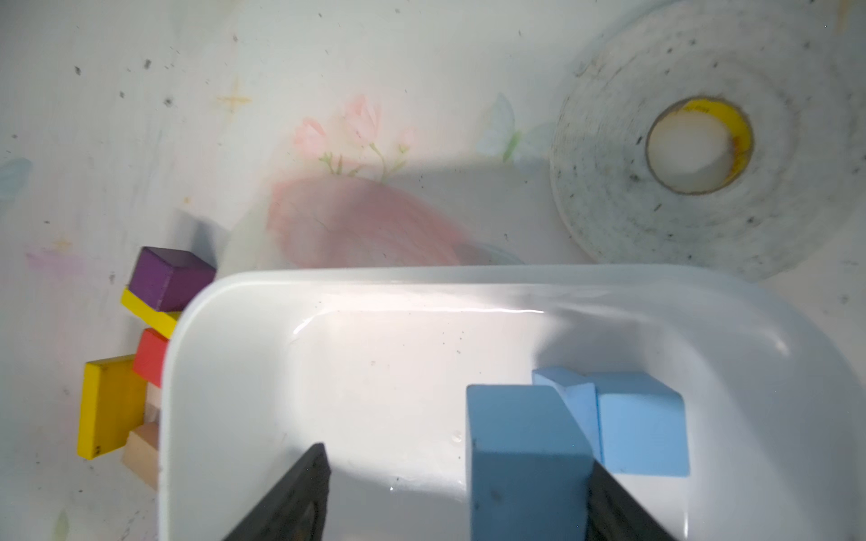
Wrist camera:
Input: Which horizontal direction in the camera image points from the blue block at <527, 446> toward the yellow block at <115, 387>: left or right?
Output: Left
Input: Picture this frame reflected across its vertical center line. On which side of the yellow block at <115, 387>, left or right, does the tape roll at <747, 55> land?
Output: Left
Input: Suppose a depth-based mist overlay is applied to the picture. Which of the yellow block at <115, 387> or the blue block at <527, 446> would be hidden more by the mist?
Output: The yellow block
Input: Of the two upright gridlines in a rule-of-thirds overlay, which one, right or left, is closer to the tape roll at <747, 55>?
Output: Right
